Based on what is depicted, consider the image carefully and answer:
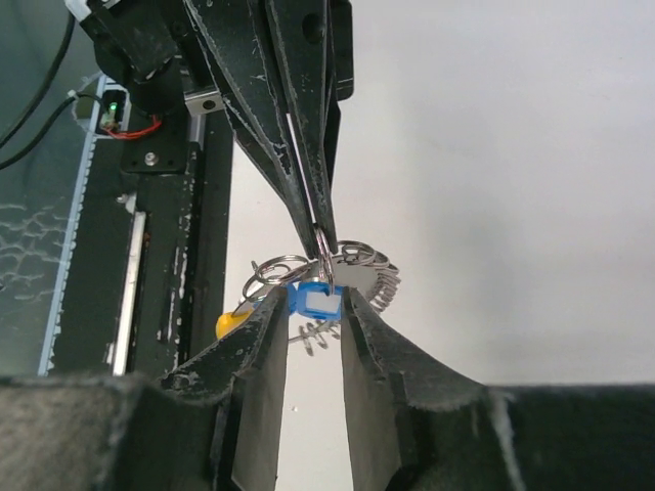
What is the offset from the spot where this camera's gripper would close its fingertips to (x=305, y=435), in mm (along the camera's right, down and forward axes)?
(-15, 152, 240)

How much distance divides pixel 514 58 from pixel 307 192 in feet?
1.674

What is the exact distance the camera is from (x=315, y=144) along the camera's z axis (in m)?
0.159

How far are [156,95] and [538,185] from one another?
1.411 ft

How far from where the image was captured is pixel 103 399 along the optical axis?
3.3cm

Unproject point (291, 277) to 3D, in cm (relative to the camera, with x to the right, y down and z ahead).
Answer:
(-1.5, 1.3, 17.7)

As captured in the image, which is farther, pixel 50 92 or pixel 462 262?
pixel 50 92

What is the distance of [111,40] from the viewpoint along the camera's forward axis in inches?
15.31

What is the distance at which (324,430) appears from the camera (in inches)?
15.41

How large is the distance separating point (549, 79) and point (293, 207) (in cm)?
51.4

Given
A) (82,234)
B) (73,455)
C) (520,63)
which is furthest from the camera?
(520,63)

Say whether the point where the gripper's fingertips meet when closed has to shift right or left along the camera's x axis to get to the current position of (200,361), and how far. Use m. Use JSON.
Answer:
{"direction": "left", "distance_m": 0.020}

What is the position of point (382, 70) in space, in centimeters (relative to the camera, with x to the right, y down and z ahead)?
(6.8, -21.7, 54.5)

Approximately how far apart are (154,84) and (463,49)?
0.379 meters

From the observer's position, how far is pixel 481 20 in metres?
0.579

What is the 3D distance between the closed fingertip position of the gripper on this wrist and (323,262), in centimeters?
2.5

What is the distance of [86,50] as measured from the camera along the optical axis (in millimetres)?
540

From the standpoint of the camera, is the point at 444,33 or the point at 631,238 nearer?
the point at 631,238

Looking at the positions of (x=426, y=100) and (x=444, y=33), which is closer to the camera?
(x=426, y=100)

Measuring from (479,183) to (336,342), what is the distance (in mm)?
237

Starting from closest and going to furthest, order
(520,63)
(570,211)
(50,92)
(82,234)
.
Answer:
(82,234) < (570,211) < (50,92) < (520,63)

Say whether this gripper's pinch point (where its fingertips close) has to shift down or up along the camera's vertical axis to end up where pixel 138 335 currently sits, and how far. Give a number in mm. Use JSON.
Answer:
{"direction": "down", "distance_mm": 69}

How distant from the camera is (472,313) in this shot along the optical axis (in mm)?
435

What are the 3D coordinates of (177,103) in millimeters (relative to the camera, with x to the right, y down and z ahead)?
(-169, -160, 491)

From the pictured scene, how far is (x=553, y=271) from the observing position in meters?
0.453

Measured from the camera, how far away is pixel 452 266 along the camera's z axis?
45.3 centimetres

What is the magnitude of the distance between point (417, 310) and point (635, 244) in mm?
248
